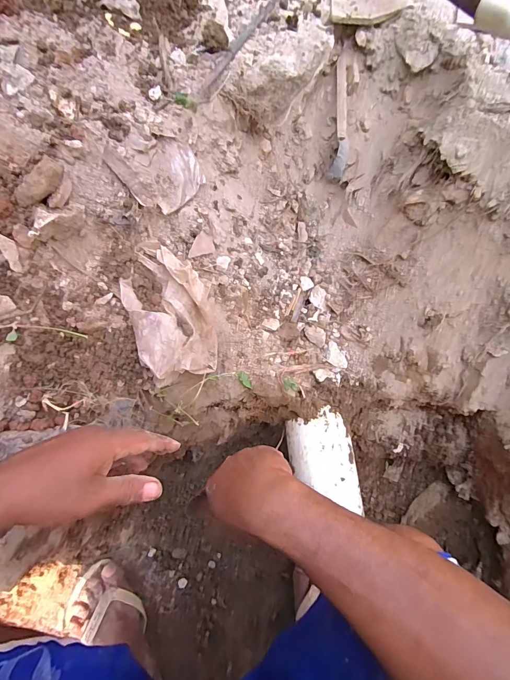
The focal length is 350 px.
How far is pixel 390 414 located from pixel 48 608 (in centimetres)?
66.8

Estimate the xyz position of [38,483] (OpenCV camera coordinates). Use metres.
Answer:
(-0.163, 0.108, 0.264)

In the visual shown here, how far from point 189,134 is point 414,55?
0.337m

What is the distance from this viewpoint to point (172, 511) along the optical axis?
68.2 cm

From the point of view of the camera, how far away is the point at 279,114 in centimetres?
56.1

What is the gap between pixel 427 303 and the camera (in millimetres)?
561

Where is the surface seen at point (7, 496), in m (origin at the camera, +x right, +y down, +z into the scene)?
(-0.177, 0.112, 0.250)

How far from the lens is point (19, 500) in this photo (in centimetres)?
25.3

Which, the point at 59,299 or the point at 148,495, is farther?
the point at 59,299

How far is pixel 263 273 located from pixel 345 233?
0.532 ft

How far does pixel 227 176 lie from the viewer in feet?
1.834

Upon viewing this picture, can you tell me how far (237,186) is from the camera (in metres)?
0.568

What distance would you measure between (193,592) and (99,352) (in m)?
0.505

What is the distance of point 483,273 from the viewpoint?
0.523 metres

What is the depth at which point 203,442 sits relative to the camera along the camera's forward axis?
65.4 centimetres

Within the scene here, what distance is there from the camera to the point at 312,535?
0.278m

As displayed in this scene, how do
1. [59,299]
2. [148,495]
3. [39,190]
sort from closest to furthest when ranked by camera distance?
1. [148,495]
2. [39,190]
3. [59,299]

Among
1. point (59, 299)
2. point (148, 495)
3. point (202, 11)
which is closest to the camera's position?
point (148, 495)

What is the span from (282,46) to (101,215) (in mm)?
343

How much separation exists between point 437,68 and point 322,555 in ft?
2.089

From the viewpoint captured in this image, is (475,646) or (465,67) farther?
(465,67)

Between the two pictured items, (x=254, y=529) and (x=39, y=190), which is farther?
(x=39, y=190)

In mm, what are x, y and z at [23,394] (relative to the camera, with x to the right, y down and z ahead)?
(-268, 62, 404)
